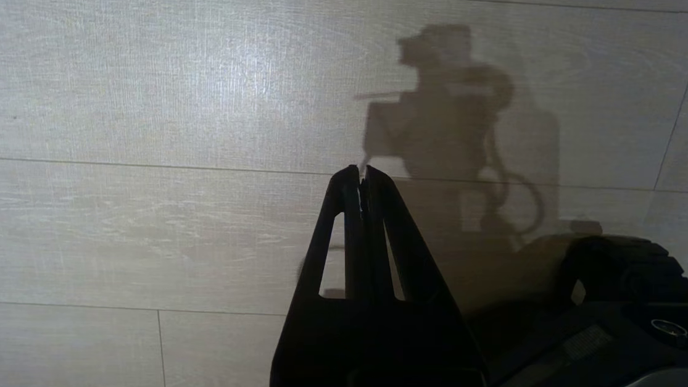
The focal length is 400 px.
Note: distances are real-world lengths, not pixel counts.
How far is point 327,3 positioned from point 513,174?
28.9 centimetres

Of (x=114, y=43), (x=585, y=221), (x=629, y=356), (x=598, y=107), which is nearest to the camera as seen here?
(x=629, y=356)

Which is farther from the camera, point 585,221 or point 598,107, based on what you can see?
point 585,221

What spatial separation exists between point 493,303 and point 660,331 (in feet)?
0.77

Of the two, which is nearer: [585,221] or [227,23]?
[227,23]

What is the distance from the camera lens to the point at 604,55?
0.45m

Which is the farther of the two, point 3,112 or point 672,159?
point 672,159

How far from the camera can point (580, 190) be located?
19.54 inches

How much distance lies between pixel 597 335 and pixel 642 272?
14.0 cm

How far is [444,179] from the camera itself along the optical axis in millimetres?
484

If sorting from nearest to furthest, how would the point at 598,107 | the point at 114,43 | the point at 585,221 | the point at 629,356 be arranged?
the point at 629,356 → the point at 114,43 → the point at 598,107 → the point at 585,221

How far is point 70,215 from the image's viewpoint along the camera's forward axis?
0.48 metres

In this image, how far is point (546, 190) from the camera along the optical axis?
19.46 inches

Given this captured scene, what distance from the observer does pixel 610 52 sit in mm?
448

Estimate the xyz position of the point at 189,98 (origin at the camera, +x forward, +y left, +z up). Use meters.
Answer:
(0.441, 0.174, 0.107)

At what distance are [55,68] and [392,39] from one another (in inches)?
14.54

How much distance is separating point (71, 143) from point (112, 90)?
0.274 feet

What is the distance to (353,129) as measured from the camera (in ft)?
1.51

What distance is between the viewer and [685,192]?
0.50 m

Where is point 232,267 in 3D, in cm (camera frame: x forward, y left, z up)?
(50.6, 14.3, -9.4)

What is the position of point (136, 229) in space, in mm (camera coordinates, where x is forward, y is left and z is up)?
(485, 258, -45)

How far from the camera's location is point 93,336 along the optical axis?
52.8 centimetres

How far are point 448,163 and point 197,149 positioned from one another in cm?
29.4
